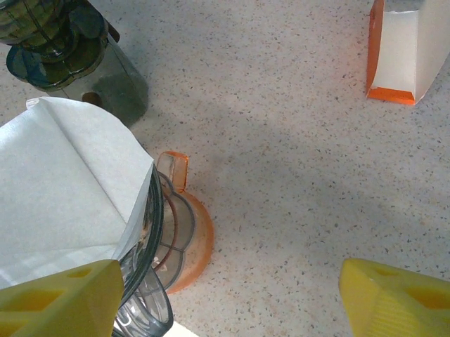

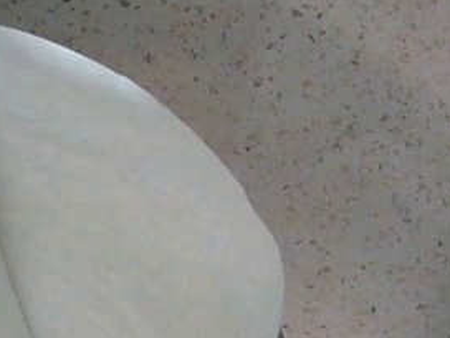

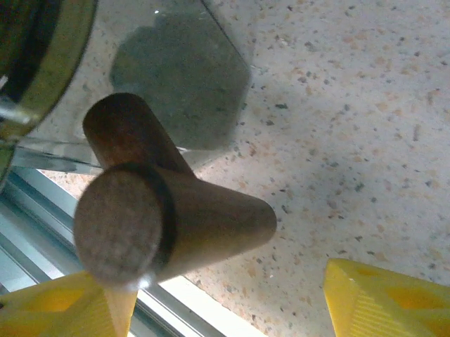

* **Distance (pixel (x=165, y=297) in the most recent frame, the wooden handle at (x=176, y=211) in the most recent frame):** 4.8 inches
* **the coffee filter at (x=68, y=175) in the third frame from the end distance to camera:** 5.9 inches
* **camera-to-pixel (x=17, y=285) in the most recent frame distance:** 7.2 inches
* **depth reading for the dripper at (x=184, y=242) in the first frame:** 7.8 inches
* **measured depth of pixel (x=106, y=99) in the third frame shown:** 2.6 inches
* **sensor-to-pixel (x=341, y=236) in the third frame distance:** 4.5 inches
